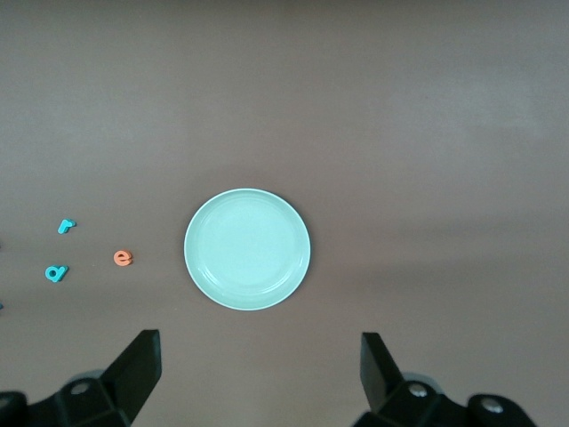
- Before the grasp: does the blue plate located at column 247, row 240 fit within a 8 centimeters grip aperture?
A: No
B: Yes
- A
